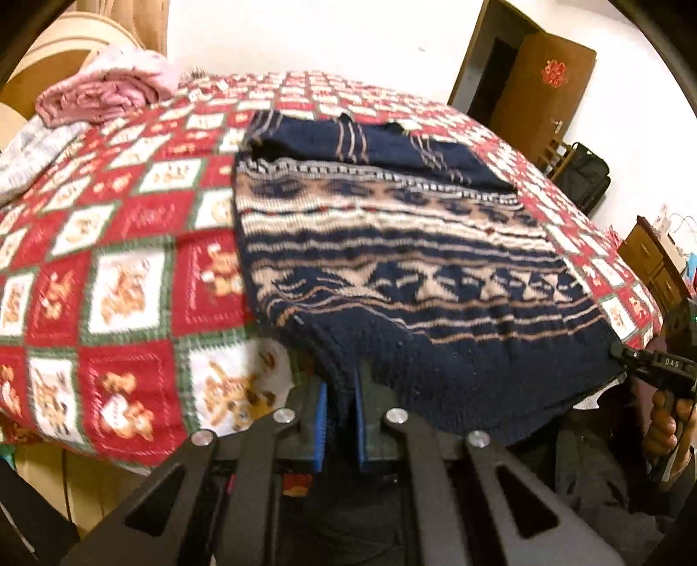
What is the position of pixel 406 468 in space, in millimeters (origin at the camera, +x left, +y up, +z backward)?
(-17, -45, -58)

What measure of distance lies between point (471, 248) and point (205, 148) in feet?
1.28

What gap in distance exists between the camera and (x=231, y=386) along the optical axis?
0.16 meters

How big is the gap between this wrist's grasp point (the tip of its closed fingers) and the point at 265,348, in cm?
6.7

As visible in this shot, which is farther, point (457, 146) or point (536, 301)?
point (457, 146)

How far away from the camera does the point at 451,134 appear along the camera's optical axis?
0.62 metres

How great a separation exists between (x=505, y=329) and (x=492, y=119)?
10.851 ft

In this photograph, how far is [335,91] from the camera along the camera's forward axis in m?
0.74

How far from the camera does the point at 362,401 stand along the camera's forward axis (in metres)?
0.09

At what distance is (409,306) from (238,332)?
0.423ft

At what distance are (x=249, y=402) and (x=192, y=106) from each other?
2.239 feet

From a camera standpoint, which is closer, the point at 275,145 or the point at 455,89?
the point at 275,145

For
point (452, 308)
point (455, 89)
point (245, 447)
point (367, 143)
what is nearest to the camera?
point (245, 447)

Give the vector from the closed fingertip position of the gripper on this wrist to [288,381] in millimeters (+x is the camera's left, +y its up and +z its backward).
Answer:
(34, -21, -37)

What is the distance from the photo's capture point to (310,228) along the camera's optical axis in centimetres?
22.4

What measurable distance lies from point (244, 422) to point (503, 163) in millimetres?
866

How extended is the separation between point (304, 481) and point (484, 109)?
185.38 inches

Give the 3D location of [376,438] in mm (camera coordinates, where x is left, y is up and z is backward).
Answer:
(-10, -41, -70)

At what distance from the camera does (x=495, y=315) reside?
8.65 inches

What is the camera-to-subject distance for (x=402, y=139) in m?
0.44

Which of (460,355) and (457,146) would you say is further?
(457,146)

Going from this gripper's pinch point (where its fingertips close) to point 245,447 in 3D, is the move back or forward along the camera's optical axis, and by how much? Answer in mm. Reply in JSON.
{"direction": "back", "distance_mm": 69}

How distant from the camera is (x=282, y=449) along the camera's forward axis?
66mm

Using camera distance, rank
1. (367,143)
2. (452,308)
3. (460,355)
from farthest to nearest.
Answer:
(367,143) > (452,308) > (460,355)

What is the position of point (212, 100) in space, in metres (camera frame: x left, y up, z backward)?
(0.351, 0.537, -0.517)

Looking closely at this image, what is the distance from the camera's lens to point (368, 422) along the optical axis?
0.249 feet

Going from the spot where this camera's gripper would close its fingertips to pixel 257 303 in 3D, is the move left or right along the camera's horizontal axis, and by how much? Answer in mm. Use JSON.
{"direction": "left", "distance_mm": 57}
